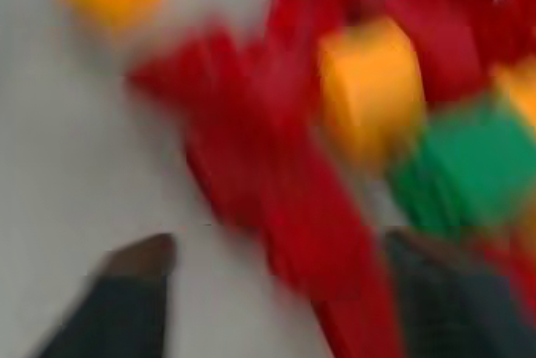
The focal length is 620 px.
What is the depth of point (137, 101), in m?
0.206
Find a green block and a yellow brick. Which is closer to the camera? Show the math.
Green block: at (476, 165), depth ≈ 16.6 cm
Yellow brick: at (370, 72), depth ≈ 18.6 cm
Compare the depths: 16.6 < 18.6
Answer: green block
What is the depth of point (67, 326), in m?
0.072
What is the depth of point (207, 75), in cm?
19.3
